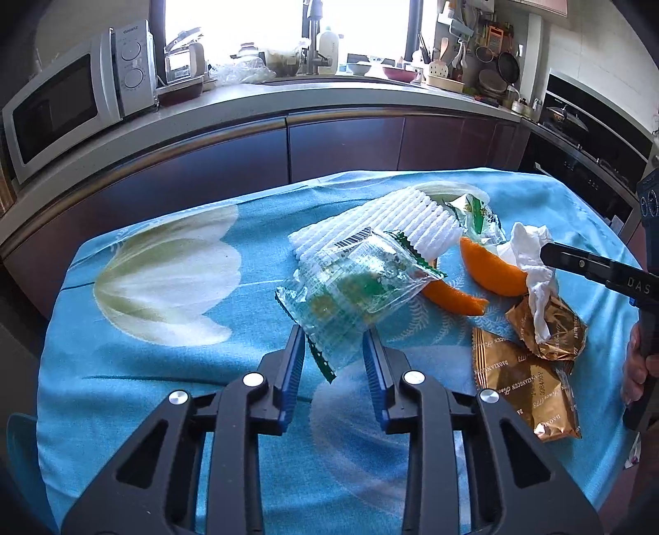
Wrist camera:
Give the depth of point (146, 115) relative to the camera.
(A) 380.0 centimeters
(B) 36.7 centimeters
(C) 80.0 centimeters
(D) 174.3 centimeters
(B) 36.7 centimeters
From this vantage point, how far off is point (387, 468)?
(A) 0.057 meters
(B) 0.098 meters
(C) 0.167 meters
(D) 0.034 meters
(B) 0.098 meters
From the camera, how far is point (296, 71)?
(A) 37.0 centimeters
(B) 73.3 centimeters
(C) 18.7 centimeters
(B) 73.3 centimeters
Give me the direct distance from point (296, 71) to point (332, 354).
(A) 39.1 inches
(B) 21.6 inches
(A) 39.1 inches
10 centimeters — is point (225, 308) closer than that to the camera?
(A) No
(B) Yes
(A) No
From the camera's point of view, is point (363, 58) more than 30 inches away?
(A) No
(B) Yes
(B) Yes
